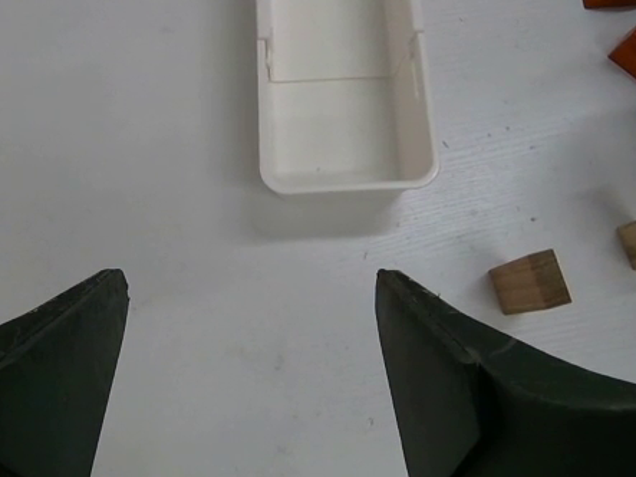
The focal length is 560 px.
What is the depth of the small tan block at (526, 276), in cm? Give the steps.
Real size: about 2.8 cm
Opposite edges: (520, 258), (537, 309)
Apparent size = sqrt((537 - 520)^2 + (309 - 258)^2) = 54 px
Distance from the camera = focal length * real size / apparent size = 560 * 2.8 / 54 = 29.0 cm
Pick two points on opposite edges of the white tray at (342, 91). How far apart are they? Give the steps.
Real size: about 9.4 cm
Opposite edges: (258, 31), (420, 27)
Apparent size = sqrt((420 - 258)^2 + (31 - 27)^2) = 162 px
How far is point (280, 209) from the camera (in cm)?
36.4
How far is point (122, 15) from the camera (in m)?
0.40
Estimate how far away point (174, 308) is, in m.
0.35
